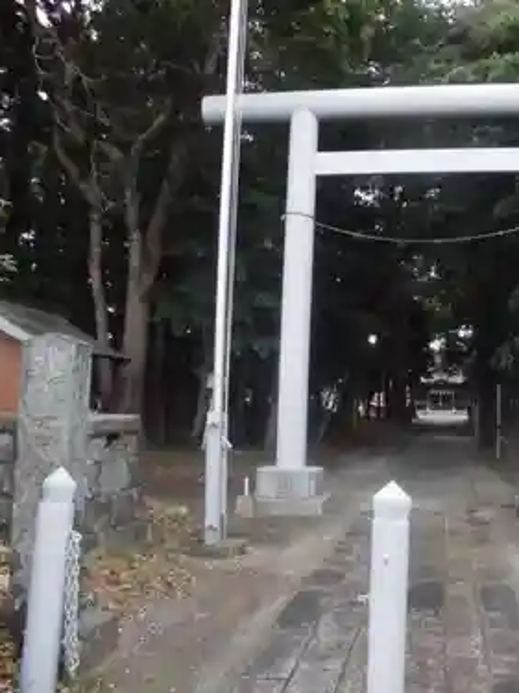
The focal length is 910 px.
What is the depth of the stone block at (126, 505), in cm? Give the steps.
Opposite edges: (124, 489), (124, 526)
True span ≈ 28.8 cm
Span in pixels = 526 - 489 = 37 px
Depth = focal length × true span / span in pixels = 910 × 28.8 / 37 = 708.3 cm
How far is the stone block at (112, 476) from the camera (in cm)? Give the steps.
Opposite edges: (115, 455), (115, 493)
True span ≈ 29.0 cm
Span in pixels = 493 - 455 = 38 px
Depth = focal length × true span / span in pixels = 910 × 29.0 / 38 = 694.5 cm
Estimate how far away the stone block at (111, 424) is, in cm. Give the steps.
Opposite edges: (88, 424), (140, 426)
True span ≈ 39.4 cm
Span in pixels = √((140 - 88)² + (426 - 424)²) = 52 px
Depth = focal length × true span / span in pixels = 910 × 39.4 / 52 = 689.5 cm
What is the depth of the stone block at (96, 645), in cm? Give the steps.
Opposite edges: (90, 606), (87, 670)
True span ≈ 32.0 cm
Span in pixels = √((90 - 87)² + (670 - 606)²) = 64 px
Depth = focal length × true span / span in pixels = 910 × 32.0 / 64 = 455.0 cm
